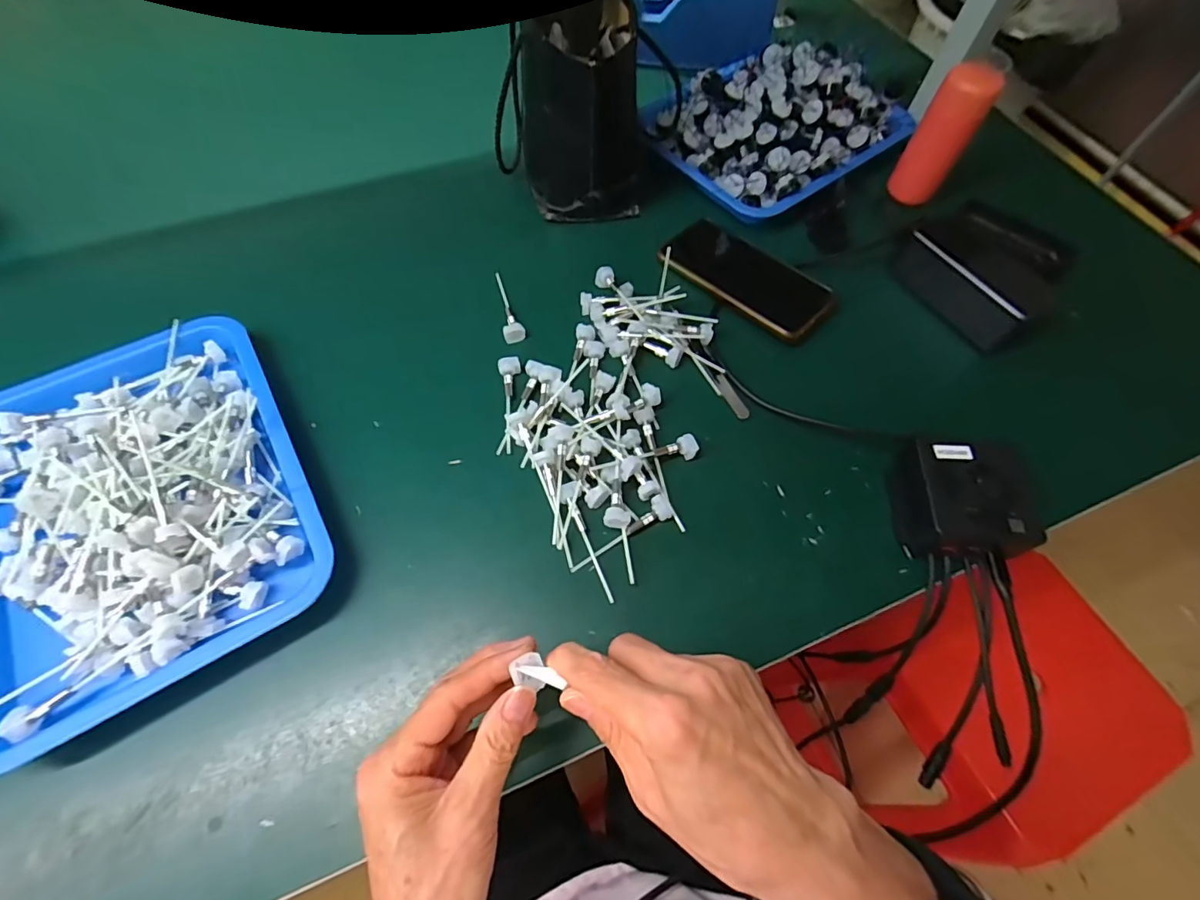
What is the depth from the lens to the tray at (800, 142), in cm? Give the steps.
Edge pixels: (673, 166), (860, 62)
True size across the view ≈ 23.0 cm
Apparent size = √((860 − 673)² + (166 − 62)²) = 214 px
Focal length ≈ 510 px
Distance from the camera = focal length × true size ÷ apparent size = 510 × 23.0 ÷ 214 = 54.8 cm
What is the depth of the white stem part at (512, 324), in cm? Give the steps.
Edge pixels: (494, 275), (524, 340)
True size across the view ≈ 6.6 cm
Apparent size = √((524 − 494)² + (340 − 275)²) = 72 px
Distance from the camera = focal length × true size ÷ apparent size = 510 × 6.6 ÷ 72 = 46.8 cm
